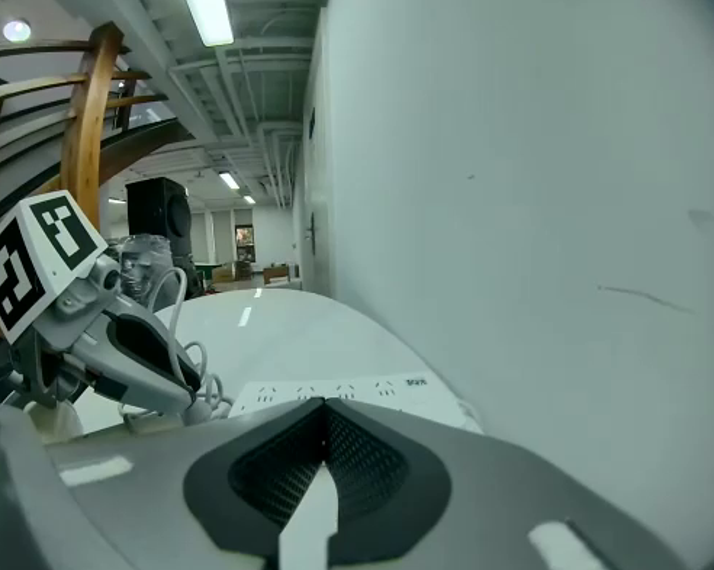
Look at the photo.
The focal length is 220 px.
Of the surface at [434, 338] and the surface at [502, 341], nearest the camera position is the surface at [502, 341].
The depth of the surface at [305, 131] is 66.2 inches.
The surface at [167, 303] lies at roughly 51.3 inches from the camera.
